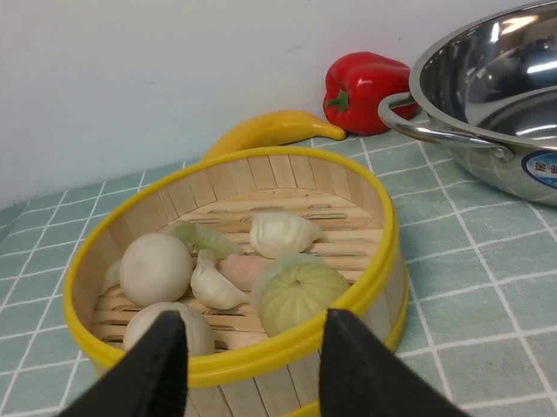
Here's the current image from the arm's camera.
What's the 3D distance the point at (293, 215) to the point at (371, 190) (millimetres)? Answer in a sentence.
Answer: The estimated distance from the point at (371, 190) to the point at (293, 215) is 57 millimetres.
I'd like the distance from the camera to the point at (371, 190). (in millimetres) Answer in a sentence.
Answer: Seen from the camera, the point at (371, 190) lies at a depth of 368 millimetres.
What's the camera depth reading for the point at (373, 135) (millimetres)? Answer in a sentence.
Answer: In this image, the depth of the point at (373, 135) is roughly 531 millimetres.
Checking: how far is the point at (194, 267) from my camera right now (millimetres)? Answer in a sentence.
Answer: The distance between the camera and the point at (194, 267) comes out to 363 millimetres.
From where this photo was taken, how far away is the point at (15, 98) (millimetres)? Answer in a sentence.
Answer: The camera is separated from the point at (15, 98) by 549 millimetres.
